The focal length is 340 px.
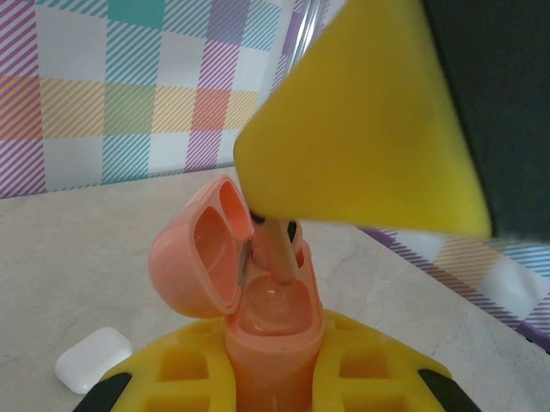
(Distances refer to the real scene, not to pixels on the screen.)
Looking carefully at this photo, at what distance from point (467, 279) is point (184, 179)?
58.7 cm

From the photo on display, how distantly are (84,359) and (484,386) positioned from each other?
0.462 meters

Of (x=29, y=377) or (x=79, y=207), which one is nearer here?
(x=29, y=377)

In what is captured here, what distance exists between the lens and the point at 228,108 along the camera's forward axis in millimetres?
732

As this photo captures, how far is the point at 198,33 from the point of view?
591 mm

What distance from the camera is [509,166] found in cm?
3.5

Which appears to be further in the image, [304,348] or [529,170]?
[304,348]

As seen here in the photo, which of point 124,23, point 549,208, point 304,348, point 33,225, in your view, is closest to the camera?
point 549,208

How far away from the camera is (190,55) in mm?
600

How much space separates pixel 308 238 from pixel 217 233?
0.538 meters

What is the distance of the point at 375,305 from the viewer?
0.502 metres

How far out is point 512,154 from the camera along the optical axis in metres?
0.035

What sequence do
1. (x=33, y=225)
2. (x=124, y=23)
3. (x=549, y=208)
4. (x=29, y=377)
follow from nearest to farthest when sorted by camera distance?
(x=549, y=208) < (x=29, y=377) < (x=33, y=225) < (x=124, y=23)

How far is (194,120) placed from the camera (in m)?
0.682

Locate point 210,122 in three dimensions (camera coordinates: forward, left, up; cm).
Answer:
(71.5, 12.5, 18.0)

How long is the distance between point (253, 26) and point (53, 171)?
0.454 metres

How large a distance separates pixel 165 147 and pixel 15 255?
333 millimetres

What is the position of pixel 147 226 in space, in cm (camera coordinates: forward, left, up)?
(51.3, 18.7, -2.9)

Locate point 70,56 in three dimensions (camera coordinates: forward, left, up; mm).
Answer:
(465, 279, 211)

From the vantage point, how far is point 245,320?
68 millimetres

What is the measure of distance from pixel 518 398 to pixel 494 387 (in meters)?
0.029

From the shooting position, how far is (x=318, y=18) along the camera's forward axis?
0.739 meters
